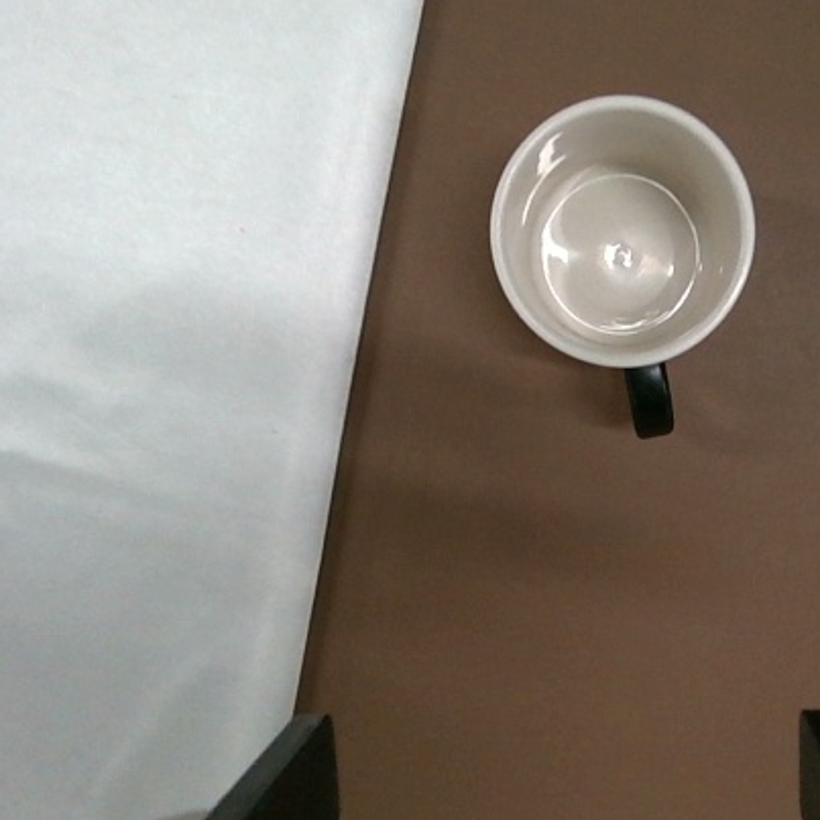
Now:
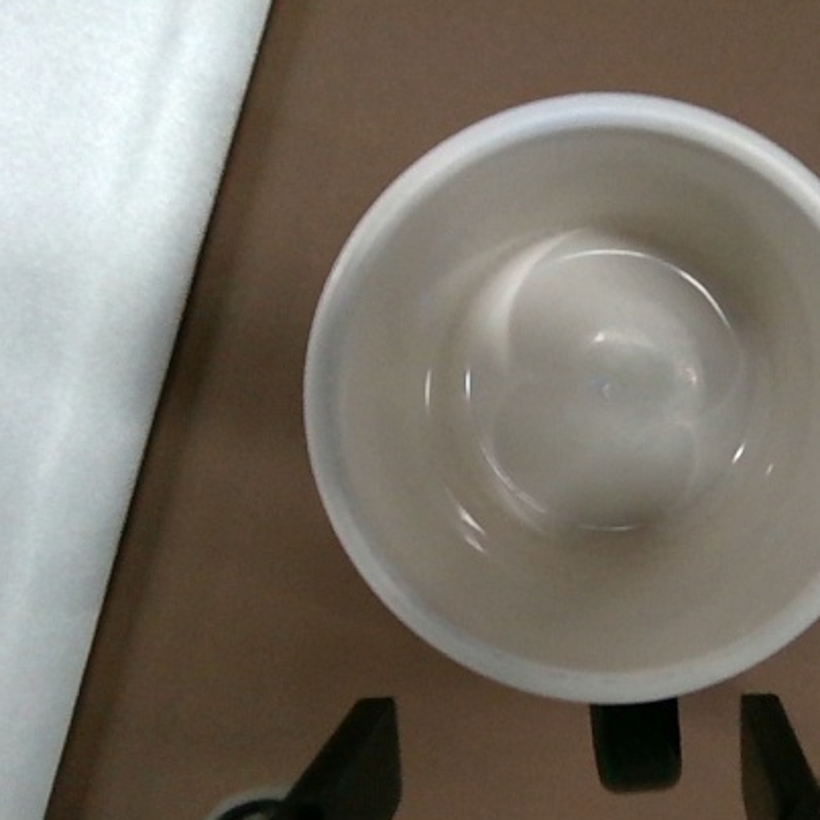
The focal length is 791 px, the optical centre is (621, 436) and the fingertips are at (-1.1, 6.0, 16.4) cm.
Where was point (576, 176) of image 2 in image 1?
[598, 136]
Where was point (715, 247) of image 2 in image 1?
[670, 169]
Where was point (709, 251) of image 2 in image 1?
[667, 171]
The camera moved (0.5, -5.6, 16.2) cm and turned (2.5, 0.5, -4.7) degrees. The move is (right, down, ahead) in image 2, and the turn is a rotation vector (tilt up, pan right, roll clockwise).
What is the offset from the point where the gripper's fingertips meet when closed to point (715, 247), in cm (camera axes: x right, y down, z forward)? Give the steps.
Same point in image 1: (670, 169)
Lens distortion: small, but the shift is too small to rely on once the turn is undone
Depth ≈ 18.1 cm
Right of the camera = (x - centre x) * depth / focal length = (715 - 621) * 18.1 / 791 = 2.2 cm
Down from the camera = (y - centre y) * depth / focal length = (247 - 436) * 18.1 / 791 = -4.3 cm
Offset = (right, down, depth) - fingertips = (2.2, -4.3, 18.1) - (-1.1, 6.0, 16.4) = (3.3, -10.3, 1.7) cm
Would closing now pinch that exact spot? no
